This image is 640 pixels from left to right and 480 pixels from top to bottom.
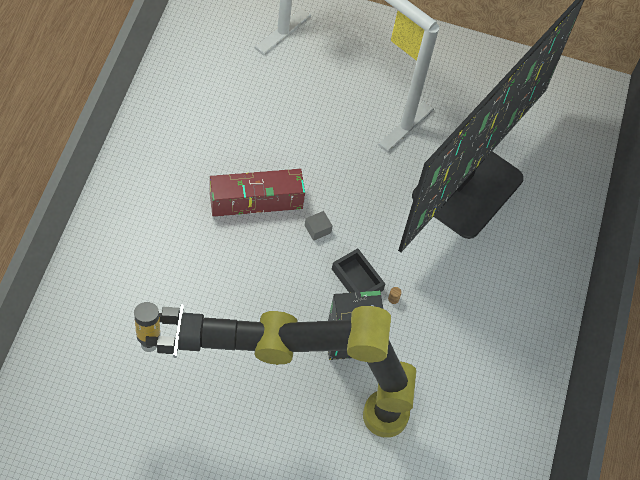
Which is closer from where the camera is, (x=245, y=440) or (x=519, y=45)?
(x=245, y=440)

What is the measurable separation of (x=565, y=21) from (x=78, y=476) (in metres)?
1.289

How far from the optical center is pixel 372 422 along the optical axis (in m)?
2.386

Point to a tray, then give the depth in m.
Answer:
(357, 273), 2.575 m

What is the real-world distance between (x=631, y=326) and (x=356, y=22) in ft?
3.800

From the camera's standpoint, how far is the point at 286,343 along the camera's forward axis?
7.134 ft

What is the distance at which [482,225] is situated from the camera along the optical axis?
104.29 inches

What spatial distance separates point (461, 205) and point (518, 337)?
32.0cm

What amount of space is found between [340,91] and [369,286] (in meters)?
0.495

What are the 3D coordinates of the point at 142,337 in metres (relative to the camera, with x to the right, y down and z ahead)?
(-0.315, 0.173, 2.198)

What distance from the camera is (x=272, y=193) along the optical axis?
257.1cm

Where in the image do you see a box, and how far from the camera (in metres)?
(256, 192), 2.569 metres

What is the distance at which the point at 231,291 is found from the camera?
253.3 cm

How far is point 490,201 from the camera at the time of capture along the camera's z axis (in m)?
2.680

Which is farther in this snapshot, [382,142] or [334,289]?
[382,142]

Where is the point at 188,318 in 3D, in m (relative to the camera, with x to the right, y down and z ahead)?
(-0.235, 0.140, 2.211)

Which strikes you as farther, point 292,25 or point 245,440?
point 292,25

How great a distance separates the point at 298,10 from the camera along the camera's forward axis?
2.884m

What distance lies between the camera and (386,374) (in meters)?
2.190
